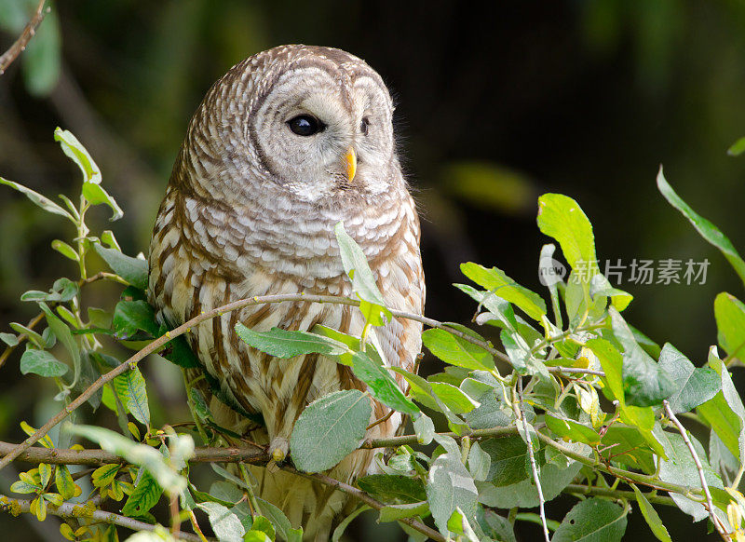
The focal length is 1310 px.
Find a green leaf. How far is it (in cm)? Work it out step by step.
Location: (135, 454)
Opposite edges: (71, 426), (186, 483)
Span in pixels = √((186 − 71)² + (483 − 426)²) = 128 px
Physical span ≈ 7.0 cm
Depth = focal length × physical span ÷ span in pixels = 1310 × 7.0 ÷ 128 = 71.6 cm
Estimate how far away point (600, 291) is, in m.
0.86
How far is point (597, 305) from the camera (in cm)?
87.1
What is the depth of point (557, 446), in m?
0.93
